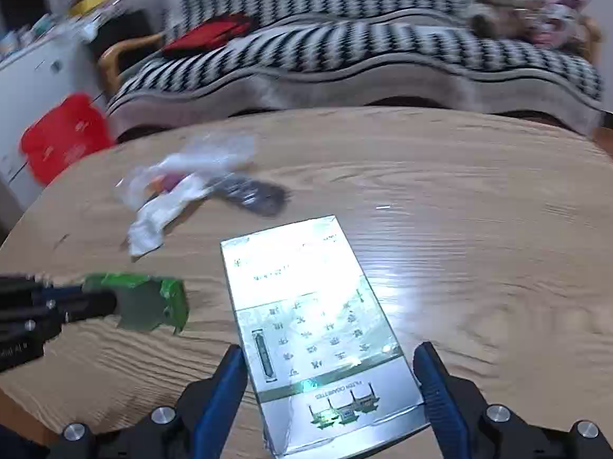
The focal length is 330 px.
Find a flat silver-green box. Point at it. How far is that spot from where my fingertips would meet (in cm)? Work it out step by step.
Where the fingertips would meet: pixel (333, 360), depth ≈ 12.9 cm
Flat silver-green box: pixel (319, 337), depth ≈ 11.8 cm
Ahead = object depth - fingertip depth = 11.8 - 12.9 = -1.1 cm
Right of the fingertips ≈ -0.5 cm
Down from the fingertips ≈ -1.2 cm
Total distance = sqrt(ahead^2 + right^2 + down^2) = sqrt((-1.1)^2 + (-0.5)^2 + (-1.2)^2) = 1.7 cm
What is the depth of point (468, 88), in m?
0.689
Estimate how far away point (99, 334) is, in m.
0.262
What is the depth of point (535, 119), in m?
0.714
